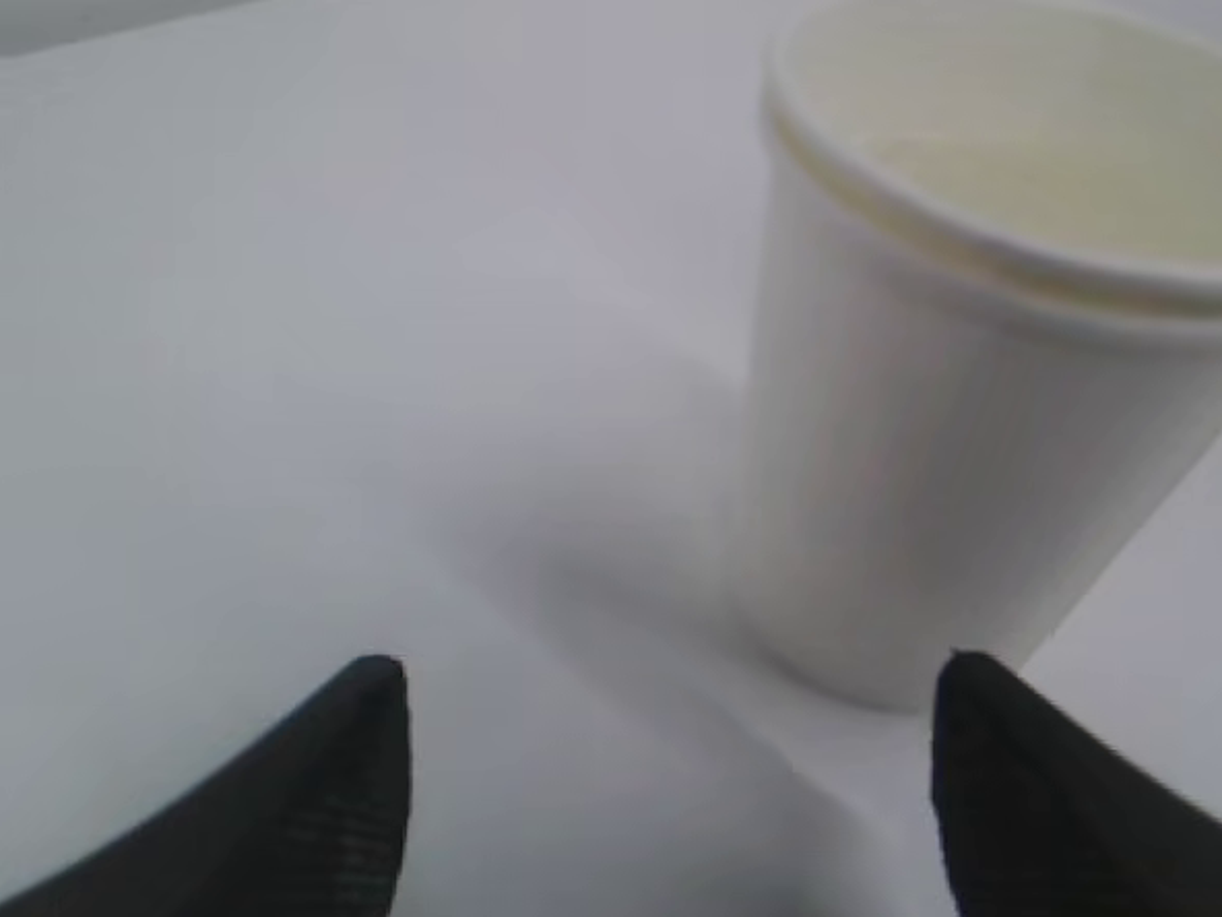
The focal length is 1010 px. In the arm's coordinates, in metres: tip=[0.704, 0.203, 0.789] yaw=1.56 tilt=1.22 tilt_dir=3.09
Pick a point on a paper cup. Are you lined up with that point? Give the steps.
Paper cup: pixel (989, 395)
Where the gripper would land if lowered straight down: (648, 834)
Error right in the image ≈ 0.027 m
Error up in the image ≈ 0.013 m
Image right, in the arm's axes = (cos(yaw), sin(yaw)) = (cos(1.56), sin(1.56)) = (0.011, 1.000)
Image up, in the arm's axes = (-sin(yaw), cos(yaw)) = (-1.000, 0.011)
Move = error right × image right + error up × image up = 0.027 × (0.011, 1.000) + 0.013 × (-1.000, 0.011) = (-0.013, 0.027) m
New position = tip + move = (0.704, 0.203) + (-0.013, 0.027) = (0.691, 0.230) m
Distance to move = √((-0.013)² + 0.027²) = 0.030 m
Lined up (within 0.02 m)? 0.030 ≥ 0.02, so no
